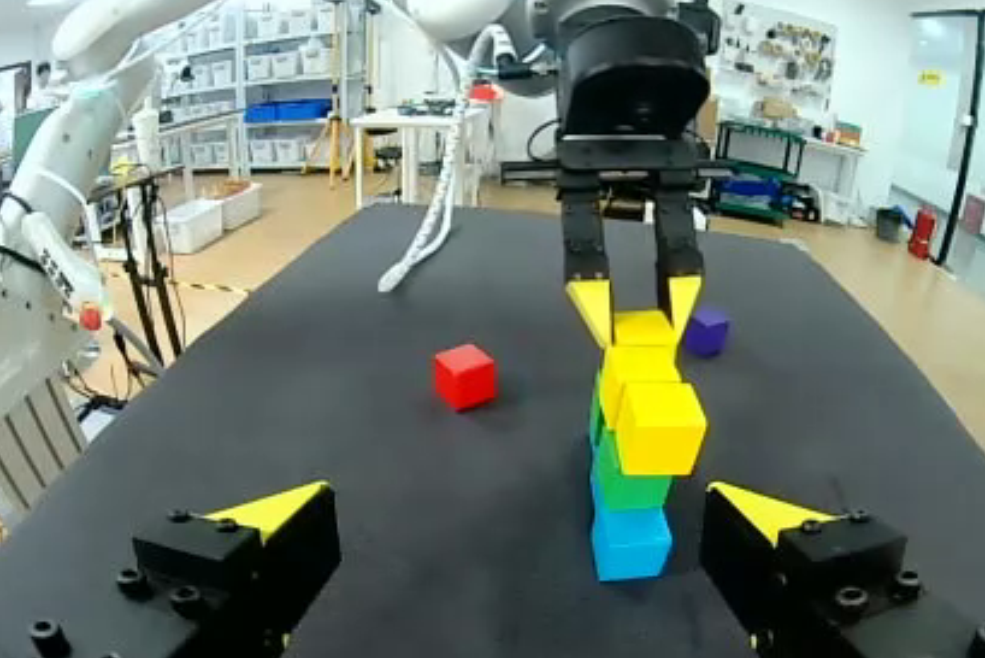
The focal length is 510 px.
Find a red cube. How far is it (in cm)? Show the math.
Location: (461, 372)
Endpoints: (464, 345), (464, 408)
Apparent size = 408 − 345 = 63 px
Actual size ≈ 4.2 cm
Distance from the camera = focal length × actual size / apparent size = 510 × 4.2 / 63 = 34.0 cm
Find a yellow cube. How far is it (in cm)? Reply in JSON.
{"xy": [658, 432], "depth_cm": 19.5}
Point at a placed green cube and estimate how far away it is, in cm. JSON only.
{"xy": [627, 492], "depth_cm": 21.6}
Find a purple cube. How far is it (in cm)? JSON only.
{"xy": [706, 329], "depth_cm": 40.3}
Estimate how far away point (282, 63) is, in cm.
380.3
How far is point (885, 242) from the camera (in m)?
3.784
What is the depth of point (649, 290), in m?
0.529
